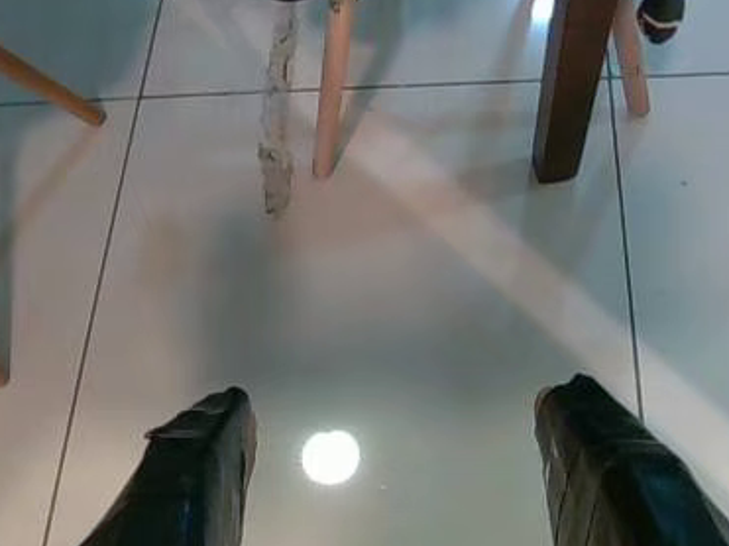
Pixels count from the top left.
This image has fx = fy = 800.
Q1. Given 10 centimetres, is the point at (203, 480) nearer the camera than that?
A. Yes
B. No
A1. A

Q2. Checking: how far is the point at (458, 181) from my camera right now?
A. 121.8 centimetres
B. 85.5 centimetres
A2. B

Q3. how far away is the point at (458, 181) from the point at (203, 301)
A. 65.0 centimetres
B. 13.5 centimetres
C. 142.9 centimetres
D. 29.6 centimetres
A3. D

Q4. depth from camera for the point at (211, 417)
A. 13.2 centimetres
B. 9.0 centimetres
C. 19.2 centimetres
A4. B

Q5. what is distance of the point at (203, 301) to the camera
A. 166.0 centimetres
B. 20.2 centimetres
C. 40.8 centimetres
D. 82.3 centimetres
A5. D

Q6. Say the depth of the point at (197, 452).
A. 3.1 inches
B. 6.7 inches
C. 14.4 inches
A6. A

